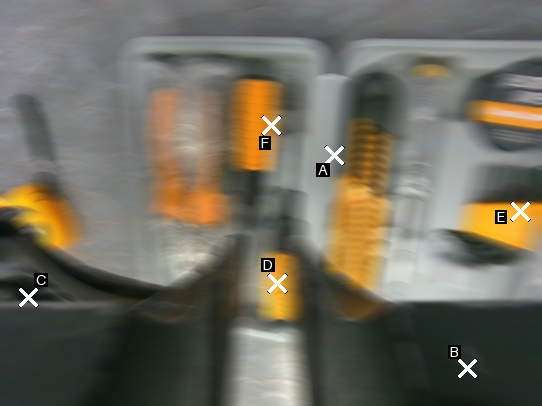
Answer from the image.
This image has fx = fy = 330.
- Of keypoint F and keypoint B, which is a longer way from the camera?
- keypoint F
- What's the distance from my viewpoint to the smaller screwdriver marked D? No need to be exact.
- approx. 9in
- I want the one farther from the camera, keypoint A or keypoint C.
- keypoint A
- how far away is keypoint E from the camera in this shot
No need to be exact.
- approx. 7in
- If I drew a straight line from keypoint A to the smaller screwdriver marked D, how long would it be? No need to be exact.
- approx. 4in
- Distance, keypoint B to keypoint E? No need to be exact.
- approx. 8in
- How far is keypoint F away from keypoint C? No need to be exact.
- approx. 6in
